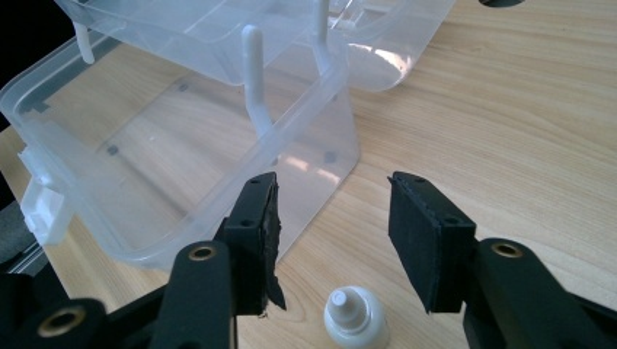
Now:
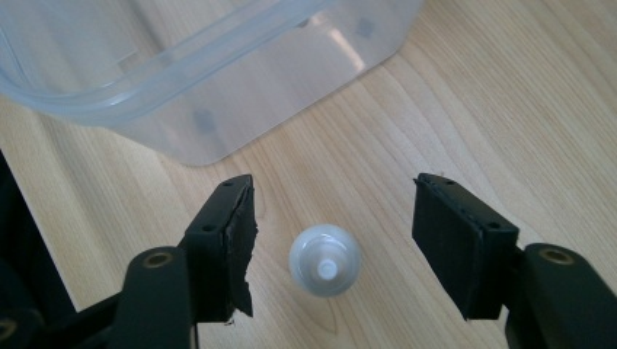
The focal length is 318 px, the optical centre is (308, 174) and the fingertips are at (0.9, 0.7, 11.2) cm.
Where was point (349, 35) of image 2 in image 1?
[321, 165]
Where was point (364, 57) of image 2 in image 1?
[337, 174]
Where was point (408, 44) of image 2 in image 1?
[364, 154]
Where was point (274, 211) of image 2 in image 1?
[305, 302]
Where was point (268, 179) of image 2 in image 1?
[299, 286]
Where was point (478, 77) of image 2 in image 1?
[422, 153]
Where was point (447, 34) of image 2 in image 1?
[387, 137]
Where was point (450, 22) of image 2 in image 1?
[385, 130]
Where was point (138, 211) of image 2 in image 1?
out of view
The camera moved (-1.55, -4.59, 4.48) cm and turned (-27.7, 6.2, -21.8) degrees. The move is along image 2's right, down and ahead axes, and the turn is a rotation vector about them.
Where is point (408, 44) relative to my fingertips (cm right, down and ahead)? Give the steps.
Match in image 1: (364, 154)
Lens distortion: small
With the camera's turn undone = (364, 154) rotated by (27.7, -6.2, 21.8) degrees = (371, 7)
Shift in x = 371 - 408 = -37 px
Pixels from centre = 371 - 308 = 63 px
Depth = (focal length × move right - pixels from centre × move ahead) / shift = (318 × (-1.55) - 63 × 4.48) / (-37) = (-492.9 - 282.24) / (-37) = -775.14 / (-37) = 20.9 cm
Right of the camera = (x - centre x) × depth / focal length = (408 - 308) × 20.9 / 318 = 6.6 cm
Down from the camera = (y - centre y) × depth / focal length = (44 - 174) × 20.9 / 318 = -8.5 cm
Offset = (right, down, depth) - fingertips = (6.6, -8.5, 20.9) - (0.9, 0.7, 11.2) = (5.7, -9.2, 9.7) cm
Between the fingers? no
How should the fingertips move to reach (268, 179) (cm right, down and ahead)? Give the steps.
Match in image 1: (299, 286)
Lens distortion: small
With the camera's turn undone = (299, 286) rotated by (27.7, -6.2, 21.8) degrees = (255, 114)
Shift in y = 114 - 179 = -65 px
Pixels from centre = 114 - 174 = -60 px
Depth = (focal length × move down - pixels from centre × move ahead) / shift = (318 × (-4.59) - (-60) × 4.48) / (-65) = (-1459.62 - (-268.8)) / (-65) = -1190.82 / (-65) = 18.3 cm
Right of the camera = (x - centre x) × depth / focal length = (268 - 308) × 18.3 / 318 = -2.3 cm
Down from the camera = (y - centre y) × depth / focal length = (179 - 174) × 18.3 / 318 = 0.3 cm
Offset = (right, down, depth) - fingertips = (-2.3, 0.3, 18.3) - (0.9, 0.7, 11.2) = (-3.2, -0.4, 7.1) cm
Between the fingers? no
